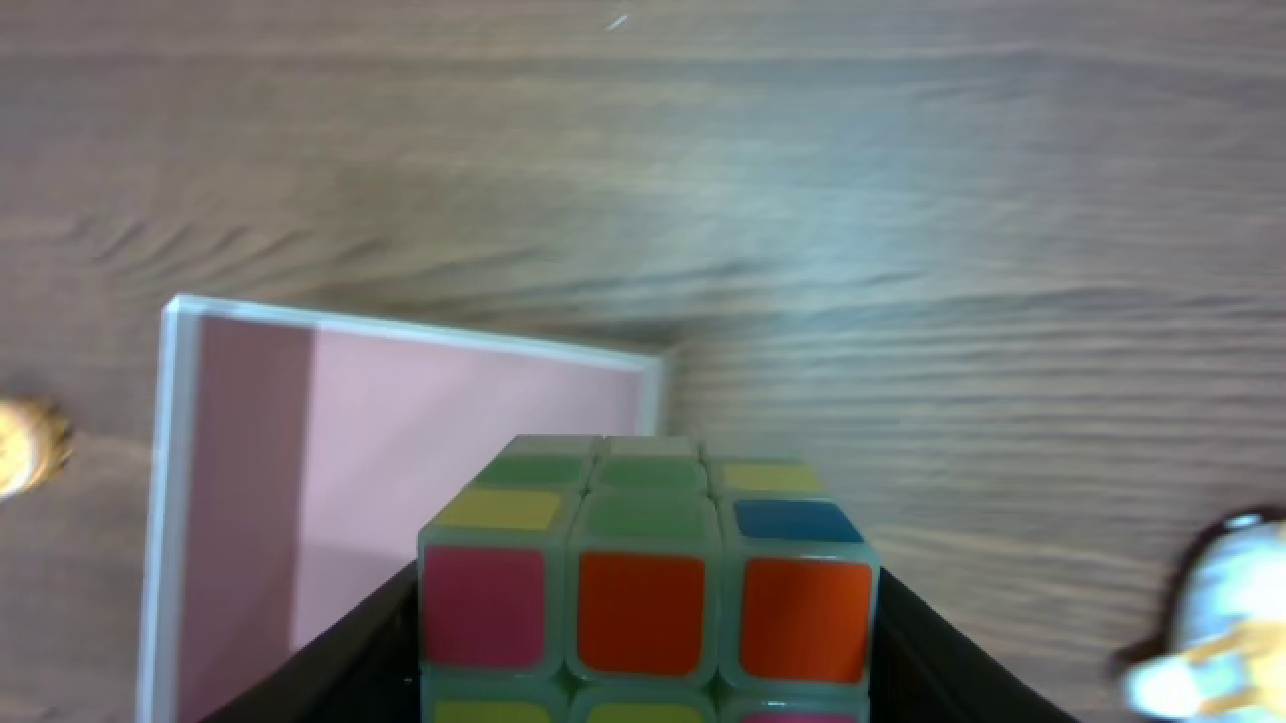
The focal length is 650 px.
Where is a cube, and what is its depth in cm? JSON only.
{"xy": [646, 545], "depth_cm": 7.8}
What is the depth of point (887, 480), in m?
0.304
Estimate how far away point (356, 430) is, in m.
0.338
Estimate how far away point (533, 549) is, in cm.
7.7
